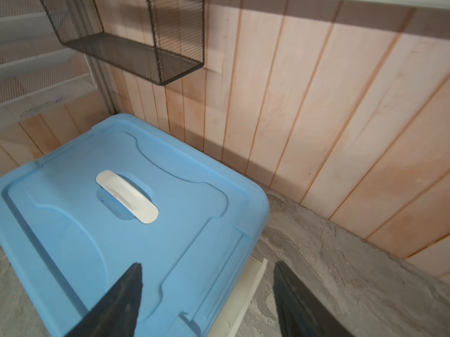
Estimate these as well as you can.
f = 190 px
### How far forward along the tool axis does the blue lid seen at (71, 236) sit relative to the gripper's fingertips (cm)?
9.7 cm ahead.

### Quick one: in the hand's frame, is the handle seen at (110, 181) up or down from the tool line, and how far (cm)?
In the gripper's own frame, the vertical correction needed to align with the handle seen at (110, 181) is 5.1 cm down.

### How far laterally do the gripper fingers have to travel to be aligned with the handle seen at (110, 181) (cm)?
13.1 cm left, approximately.

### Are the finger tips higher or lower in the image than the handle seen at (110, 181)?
In the image, the finger tips appear lower than the handle seen at (110, 181).

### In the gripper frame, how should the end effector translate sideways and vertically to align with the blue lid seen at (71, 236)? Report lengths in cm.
The sideways and vertical offset from the gripper's axis to the blue lid seen at (71, 236) is 15.2 cm left and 7.7 cm down.

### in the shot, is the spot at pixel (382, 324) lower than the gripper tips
Yes.

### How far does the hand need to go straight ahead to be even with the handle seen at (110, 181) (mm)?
Around 165 mm forward.

